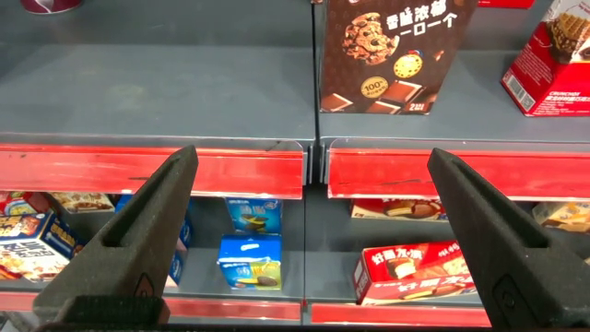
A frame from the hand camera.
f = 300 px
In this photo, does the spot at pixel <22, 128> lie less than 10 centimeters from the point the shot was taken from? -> no
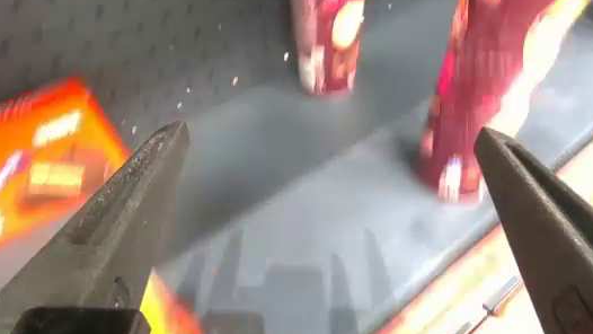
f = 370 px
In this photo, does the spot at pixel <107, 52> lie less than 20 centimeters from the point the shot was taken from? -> no
